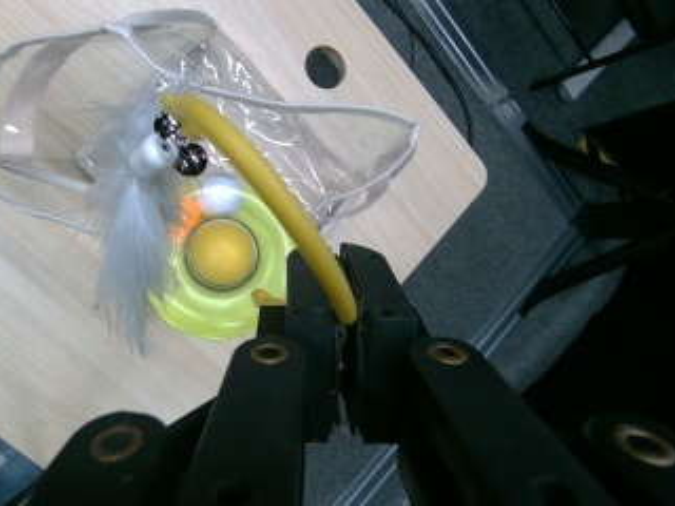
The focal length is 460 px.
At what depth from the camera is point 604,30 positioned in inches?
59.95

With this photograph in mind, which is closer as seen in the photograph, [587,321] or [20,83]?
[20,83]

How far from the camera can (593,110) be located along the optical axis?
5.054 feet

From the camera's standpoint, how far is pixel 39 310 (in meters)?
0.422

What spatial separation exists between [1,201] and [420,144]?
0.452 m

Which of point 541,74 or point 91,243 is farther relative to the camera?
point 541,74

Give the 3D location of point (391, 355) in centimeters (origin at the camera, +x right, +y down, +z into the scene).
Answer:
(0.9, 1.8, 8.0)

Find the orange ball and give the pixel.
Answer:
(224, 254)

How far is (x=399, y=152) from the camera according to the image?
0.351 meters

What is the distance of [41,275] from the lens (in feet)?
1.383

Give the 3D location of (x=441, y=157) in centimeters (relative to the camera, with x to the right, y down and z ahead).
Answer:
(13.0, -12.1, 59.4)

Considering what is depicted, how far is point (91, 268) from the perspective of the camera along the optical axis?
1.441ft

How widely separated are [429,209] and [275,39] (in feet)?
0.896

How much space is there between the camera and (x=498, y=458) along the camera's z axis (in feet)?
0.172

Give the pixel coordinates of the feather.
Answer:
[127, 254]

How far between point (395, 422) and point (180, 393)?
1.478 ft

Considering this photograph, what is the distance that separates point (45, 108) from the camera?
0.415m

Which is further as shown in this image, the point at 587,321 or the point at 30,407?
the point at 587,321

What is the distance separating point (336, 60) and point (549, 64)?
117.6 cm
